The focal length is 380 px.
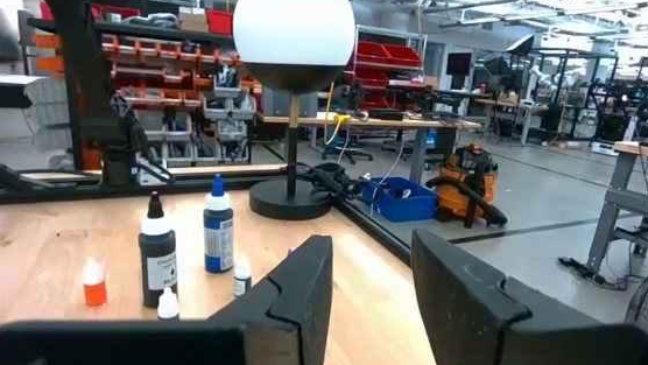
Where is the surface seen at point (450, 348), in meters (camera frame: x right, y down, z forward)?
(0.027, 0.035, 0.079)

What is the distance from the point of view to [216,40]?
2.33 m

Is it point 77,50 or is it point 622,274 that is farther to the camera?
point 622,274

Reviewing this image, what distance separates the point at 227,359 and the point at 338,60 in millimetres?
597

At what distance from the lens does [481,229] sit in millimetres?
2794

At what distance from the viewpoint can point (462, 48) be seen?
5.36 metres

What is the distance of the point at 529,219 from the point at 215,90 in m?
2.59

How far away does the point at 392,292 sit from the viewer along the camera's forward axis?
0.46m

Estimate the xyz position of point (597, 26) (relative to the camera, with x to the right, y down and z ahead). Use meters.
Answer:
(3.868, -2.210, 5.129)

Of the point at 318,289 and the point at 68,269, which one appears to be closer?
the point at 318,289

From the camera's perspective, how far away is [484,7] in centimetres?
521.8

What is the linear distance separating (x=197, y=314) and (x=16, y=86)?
4.55 meters

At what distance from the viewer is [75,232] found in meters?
0.55

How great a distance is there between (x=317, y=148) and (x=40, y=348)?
4191mm

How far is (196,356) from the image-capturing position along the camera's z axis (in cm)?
3.6

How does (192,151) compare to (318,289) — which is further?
(192,151)

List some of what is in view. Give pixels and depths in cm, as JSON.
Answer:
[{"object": "orange-tipped dropper", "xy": [96, 282], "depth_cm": 39.2}, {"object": "black bottle", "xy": [157, 260], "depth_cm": 38.7}, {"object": "globe lamp", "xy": [294, 20], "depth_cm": 55.8}]

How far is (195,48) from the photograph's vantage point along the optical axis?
234.4 centimetres
